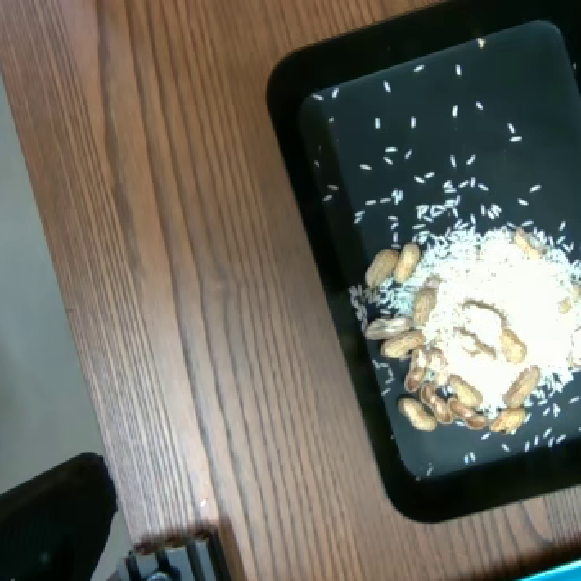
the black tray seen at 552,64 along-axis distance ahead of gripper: 27.5 centimetres
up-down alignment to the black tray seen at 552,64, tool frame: 5.7 centimetres up
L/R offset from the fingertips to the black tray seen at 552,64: 11.1 centimetres right
